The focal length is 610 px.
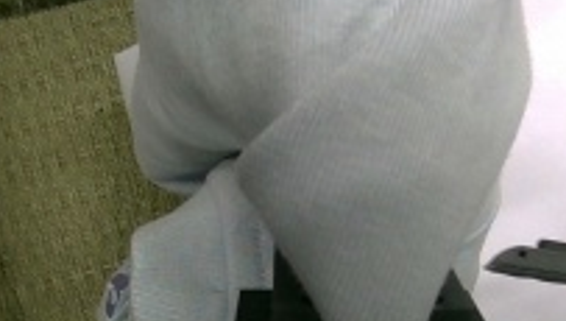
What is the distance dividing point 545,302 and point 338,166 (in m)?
0.37

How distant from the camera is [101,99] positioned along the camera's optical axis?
0.40 meters

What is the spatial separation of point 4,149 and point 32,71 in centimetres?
5.4

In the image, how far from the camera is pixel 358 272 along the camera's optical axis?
0.08 m

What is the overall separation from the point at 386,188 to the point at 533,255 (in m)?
0.18

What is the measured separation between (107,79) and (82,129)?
0.120 feet

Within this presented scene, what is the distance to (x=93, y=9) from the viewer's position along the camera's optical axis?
406mm

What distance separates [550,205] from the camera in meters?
0.40

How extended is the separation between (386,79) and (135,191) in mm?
334

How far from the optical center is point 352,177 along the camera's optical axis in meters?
0.08

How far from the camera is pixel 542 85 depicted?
16.09 inches

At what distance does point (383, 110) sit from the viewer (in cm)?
7.9

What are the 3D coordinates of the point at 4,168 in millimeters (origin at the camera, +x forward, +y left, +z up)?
(395, 181, -6)

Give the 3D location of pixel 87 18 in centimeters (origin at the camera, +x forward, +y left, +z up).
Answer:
(40.6, 12.7, 9.2)

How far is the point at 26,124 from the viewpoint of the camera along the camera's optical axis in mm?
398

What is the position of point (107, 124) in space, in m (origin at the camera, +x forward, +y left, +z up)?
(0.399, 0.114, 0.023)

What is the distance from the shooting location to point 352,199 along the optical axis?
0.08 m
